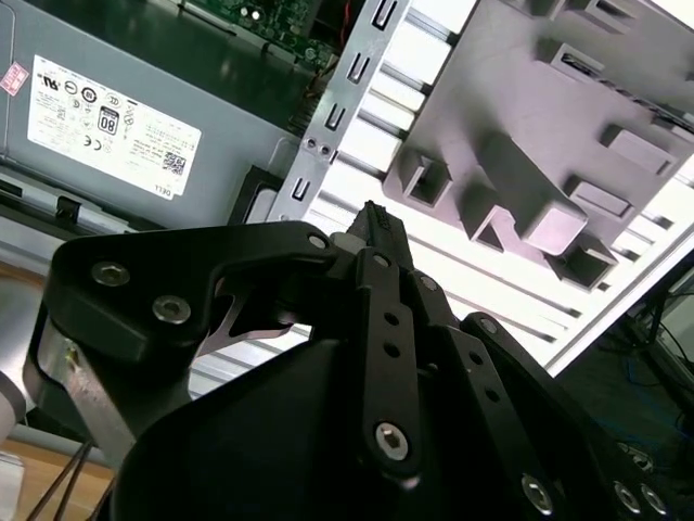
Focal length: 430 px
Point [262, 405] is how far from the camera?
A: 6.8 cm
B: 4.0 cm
A
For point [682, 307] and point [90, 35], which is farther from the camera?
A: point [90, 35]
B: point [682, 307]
B
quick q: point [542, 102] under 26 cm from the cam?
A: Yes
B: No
B
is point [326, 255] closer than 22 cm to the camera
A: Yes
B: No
A
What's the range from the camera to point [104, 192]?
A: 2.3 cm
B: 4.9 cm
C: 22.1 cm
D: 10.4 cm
C
